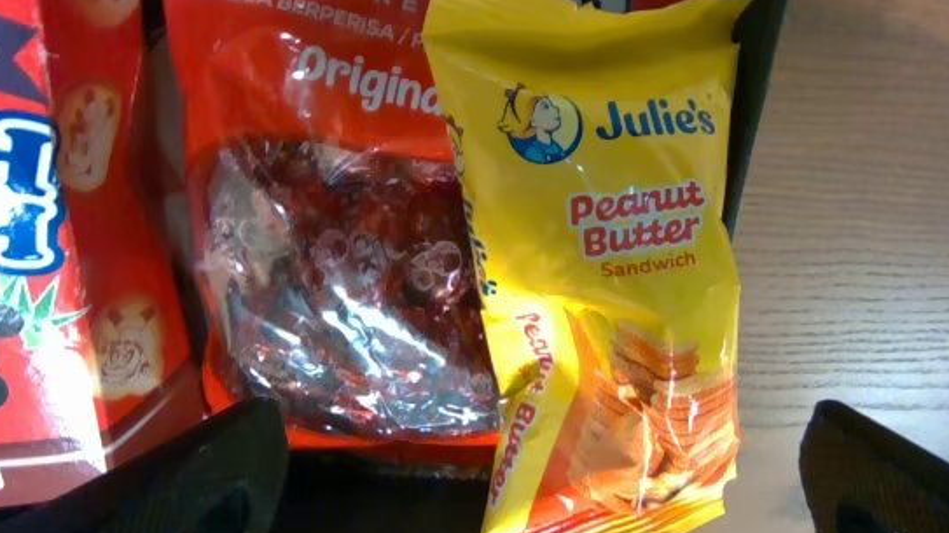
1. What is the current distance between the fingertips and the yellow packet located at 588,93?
0.057 m
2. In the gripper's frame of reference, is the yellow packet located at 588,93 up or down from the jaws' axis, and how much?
0.051 m up
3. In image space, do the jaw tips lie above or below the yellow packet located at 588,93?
below
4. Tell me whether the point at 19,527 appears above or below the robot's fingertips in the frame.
below
